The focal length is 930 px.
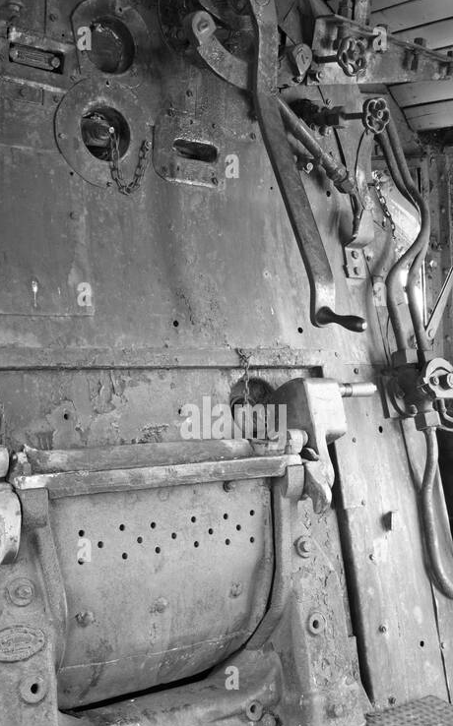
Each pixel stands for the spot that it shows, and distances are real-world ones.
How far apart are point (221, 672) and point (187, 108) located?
1809 mm

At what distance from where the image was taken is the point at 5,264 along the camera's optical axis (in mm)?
2597

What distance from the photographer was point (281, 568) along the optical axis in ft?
9.51

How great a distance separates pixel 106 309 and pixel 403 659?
1630 mm

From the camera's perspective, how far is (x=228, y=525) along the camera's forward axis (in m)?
2.84

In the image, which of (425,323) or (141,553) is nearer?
(141,553)

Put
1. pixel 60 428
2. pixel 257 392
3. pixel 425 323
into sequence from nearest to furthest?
pixel 60 428 < pixel 257 392 < pixel 425 323

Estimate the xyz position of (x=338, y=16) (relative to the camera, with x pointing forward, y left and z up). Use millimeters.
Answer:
(3438, -395, 1213)

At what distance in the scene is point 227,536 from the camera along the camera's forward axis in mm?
2836

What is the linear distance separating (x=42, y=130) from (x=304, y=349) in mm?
1108

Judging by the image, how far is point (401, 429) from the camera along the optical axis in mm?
3480

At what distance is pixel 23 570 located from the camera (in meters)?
2.38

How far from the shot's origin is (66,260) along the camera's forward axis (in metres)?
2.72

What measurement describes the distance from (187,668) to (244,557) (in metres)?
0.40

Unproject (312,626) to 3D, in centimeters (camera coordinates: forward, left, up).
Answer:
(290, -28, -84)

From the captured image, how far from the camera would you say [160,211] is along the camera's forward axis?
2967mm

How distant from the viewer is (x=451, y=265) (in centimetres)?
519

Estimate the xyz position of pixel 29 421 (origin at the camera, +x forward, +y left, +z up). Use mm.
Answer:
(2559, 543, -162)

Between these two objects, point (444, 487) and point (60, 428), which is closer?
point (60, 428)

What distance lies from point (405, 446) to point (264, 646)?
0.98 metres

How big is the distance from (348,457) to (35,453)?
4.03 ft

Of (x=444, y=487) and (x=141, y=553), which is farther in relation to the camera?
(x=444, y=487)

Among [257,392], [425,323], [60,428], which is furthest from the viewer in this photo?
[425,323]
